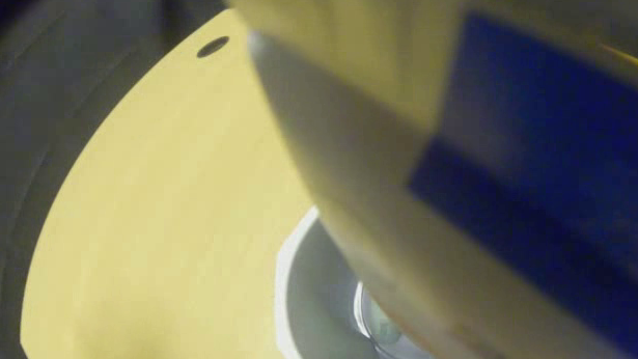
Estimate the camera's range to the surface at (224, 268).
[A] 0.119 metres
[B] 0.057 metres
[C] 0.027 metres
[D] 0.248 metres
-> D
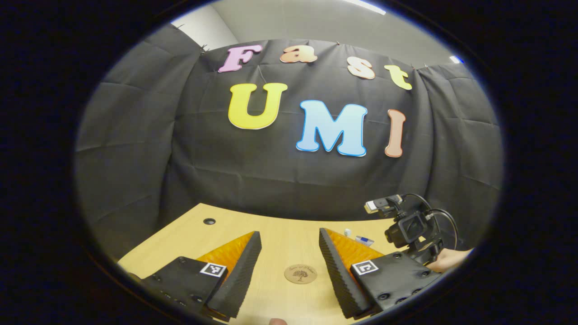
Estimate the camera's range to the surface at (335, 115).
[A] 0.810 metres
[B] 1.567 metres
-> A
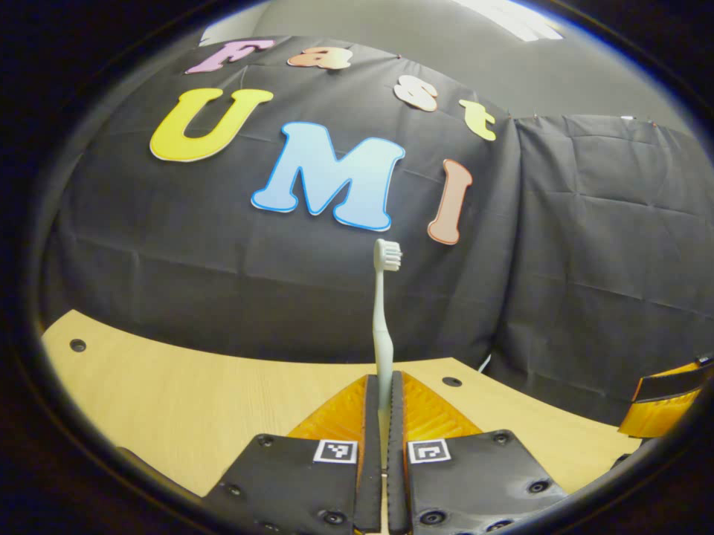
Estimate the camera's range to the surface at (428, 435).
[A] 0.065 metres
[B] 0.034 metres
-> A
